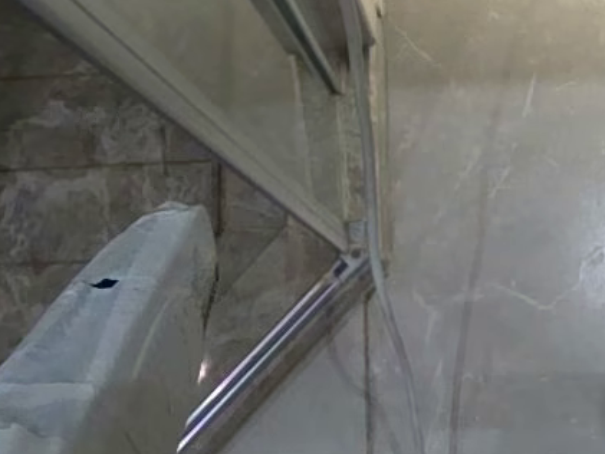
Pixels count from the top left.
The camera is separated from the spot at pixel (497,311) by 820 millimetres.
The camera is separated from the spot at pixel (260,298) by 829 millimetres.
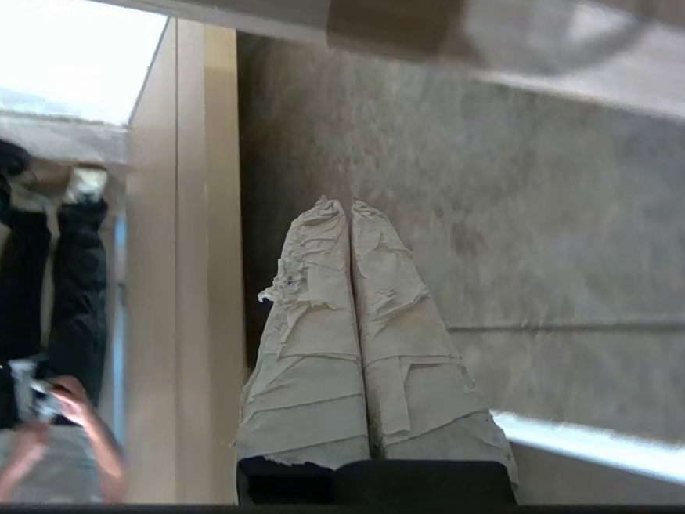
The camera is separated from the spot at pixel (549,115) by 290 millimetres.
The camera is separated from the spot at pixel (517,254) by 313 millimetres.
